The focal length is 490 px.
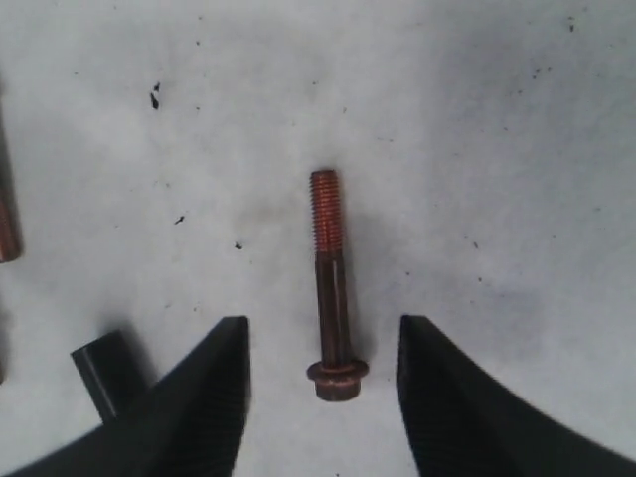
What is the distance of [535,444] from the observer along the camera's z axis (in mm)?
66

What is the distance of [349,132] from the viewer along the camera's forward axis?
0.541ft

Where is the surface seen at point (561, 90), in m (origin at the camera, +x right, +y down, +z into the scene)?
(0.073, -0.038, 0.149)

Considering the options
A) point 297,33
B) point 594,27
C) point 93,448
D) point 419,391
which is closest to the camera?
point 93,448

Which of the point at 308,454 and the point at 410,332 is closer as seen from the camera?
the point at 410,332

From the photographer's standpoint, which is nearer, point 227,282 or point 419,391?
point 419,391

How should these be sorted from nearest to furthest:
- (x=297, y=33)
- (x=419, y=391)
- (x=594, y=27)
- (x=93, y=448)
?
(x=93, y=448) → (x=419, y=391) → (x=594, y=27) → (x=297, y=33)

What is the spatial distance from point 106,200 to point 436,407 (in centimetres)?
14.9

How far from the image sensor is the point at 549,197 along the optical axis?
0.499ft

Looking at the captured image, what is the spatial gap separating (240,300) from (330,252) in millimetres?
40

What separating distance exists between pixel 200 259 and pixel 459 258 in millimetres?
93

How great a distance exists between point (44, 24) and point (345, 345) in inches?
6.46

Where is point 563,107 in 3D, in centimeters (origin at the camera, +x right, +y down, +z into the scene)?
(7.4, -3.3, 14.9)

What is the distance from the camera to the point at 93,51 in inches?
7.26

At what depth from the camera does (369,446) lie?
173mm

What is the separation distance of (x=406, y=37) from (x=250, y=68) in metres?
0.054

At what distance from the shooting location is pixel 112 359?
183 millimetres

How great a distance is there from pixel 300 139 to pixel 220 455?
10.6cm

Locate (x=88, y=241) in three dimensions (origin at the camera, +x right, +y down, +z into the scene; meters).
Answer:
(-0.090, 0.010, 0.193)

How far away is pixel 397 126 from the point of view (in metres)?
0.161

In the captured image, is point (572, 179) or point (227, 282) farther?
point (227, 282)

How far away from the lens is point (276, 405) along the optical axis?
0.180 meters

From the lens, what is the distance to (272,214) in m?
0.174
